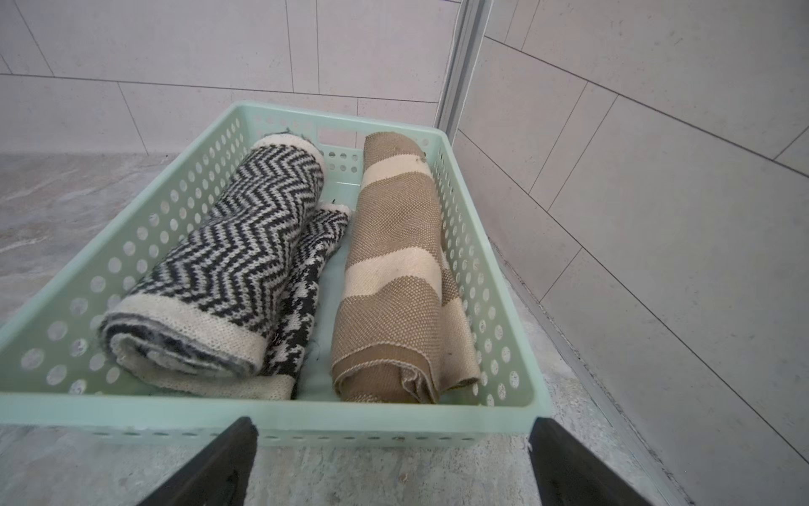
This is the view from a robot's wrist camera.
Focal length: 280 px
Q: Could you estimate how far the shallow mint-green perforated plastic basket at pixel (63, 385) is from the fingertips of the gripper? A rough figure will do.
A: 18 cm
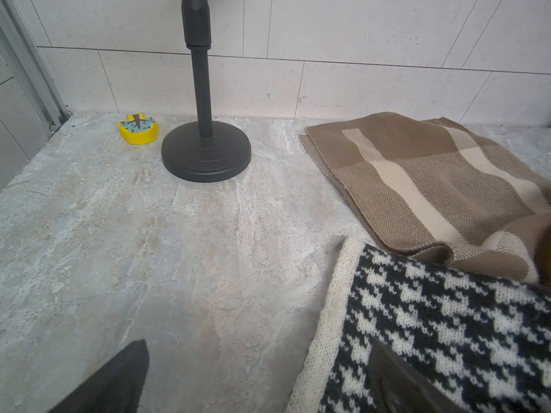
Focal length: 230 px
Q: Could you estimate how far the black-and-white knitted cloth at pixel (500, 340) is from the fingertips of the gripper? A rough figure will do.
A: 18 cm
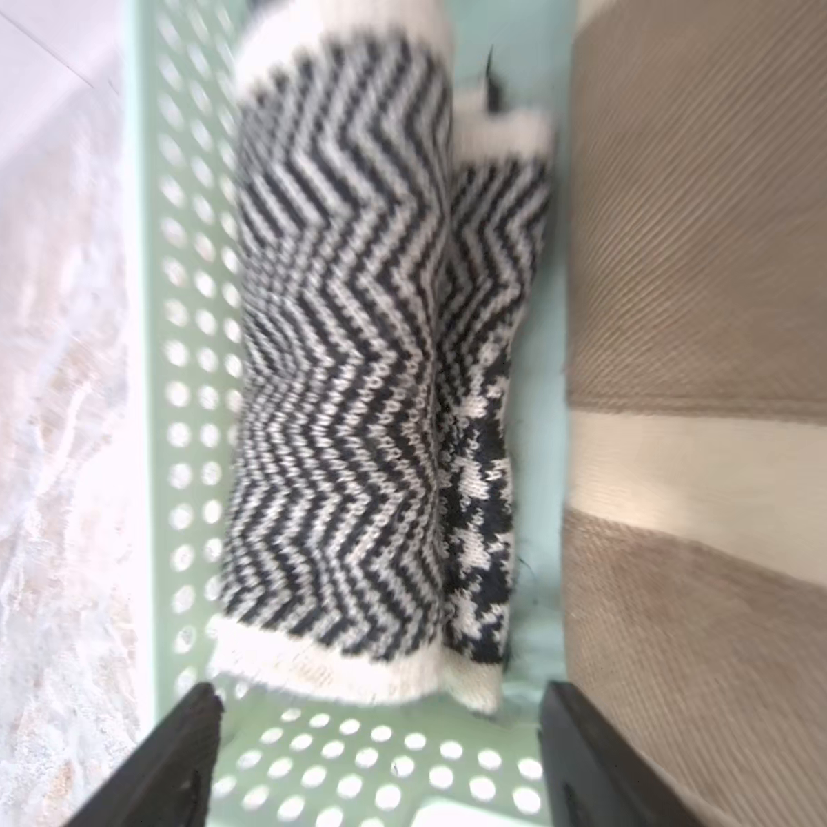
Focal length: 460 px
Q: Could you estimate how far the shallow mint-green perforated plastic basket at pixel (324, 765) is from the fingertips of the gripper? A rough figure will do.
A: 11 cm
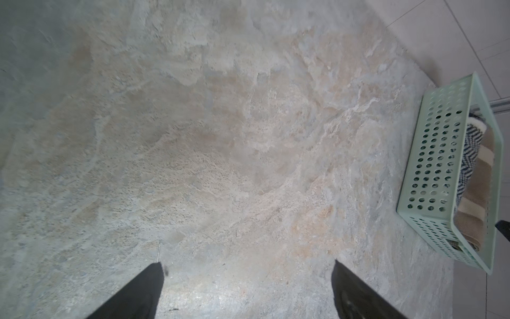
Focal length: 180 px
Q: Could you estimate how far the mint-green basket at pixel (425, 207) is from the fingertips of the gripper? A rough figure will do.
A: 41 cm
